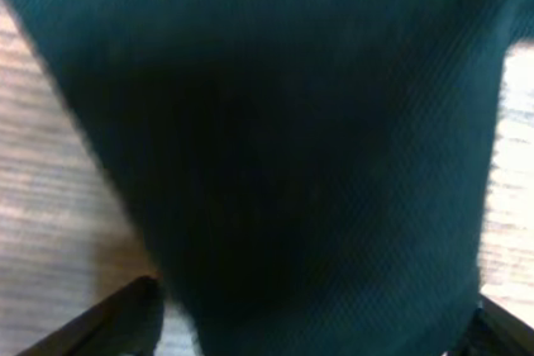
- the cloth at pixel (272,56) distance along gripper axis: 15 mm.
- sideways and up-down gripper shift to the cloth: 6 mm to the left, 53 mm up.
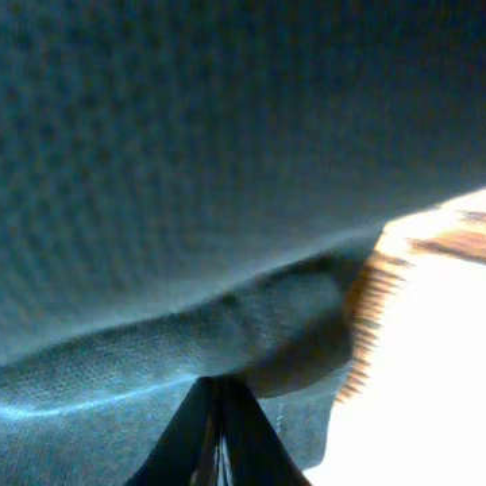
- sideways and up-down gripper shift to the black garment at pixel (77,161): 23 mm to the left, 53 mm up.
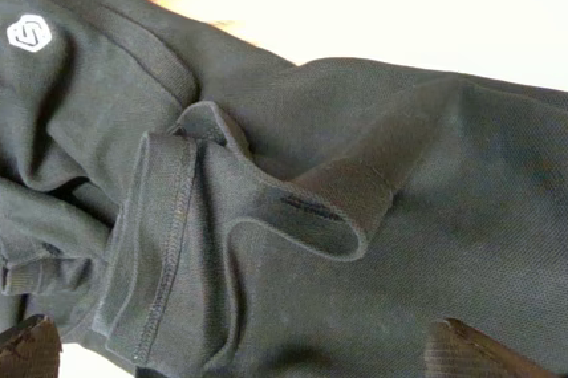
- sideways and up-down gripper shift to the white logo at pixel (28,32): 99 mm to the left, 52 mm up.
